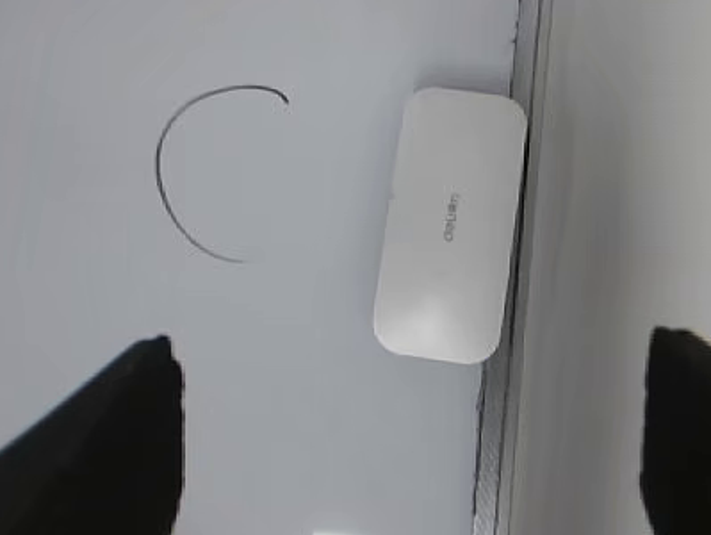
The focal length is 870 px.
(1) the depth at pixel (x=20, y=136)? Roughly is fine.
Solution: It's 18 inches away.
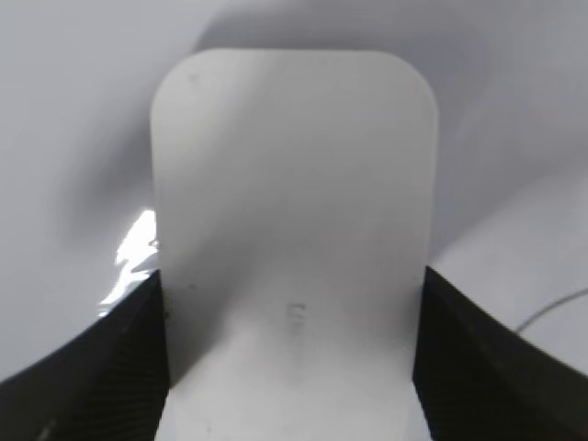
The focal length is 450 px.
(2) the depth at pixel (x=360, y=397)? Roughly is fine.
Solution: It's 4 inches away.
